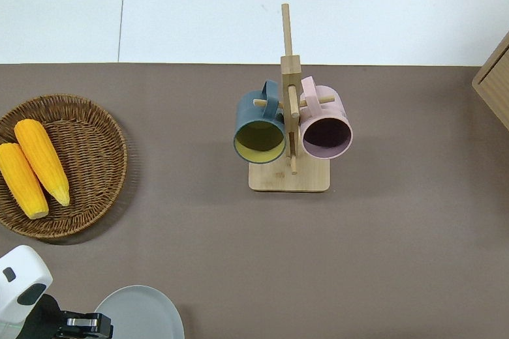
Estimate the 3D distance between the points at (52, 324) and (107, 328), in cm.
12.0
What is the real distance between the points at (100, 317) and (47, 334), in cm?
6.7
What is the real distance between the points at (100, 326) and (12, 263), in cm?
14.7
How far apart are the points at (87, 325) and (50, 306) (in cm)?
5.6
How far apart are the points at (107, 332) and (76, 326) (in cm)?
8.8
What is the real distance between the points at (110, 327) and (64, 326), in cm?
10.8
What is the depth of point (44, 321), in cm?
57.0
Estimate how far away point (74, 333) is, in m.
0.634
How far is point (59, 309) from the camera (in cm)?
59.5
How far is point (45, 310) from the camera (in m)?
0.573
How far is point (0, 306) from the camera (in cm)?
50.8
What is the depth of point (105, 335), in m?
0.699
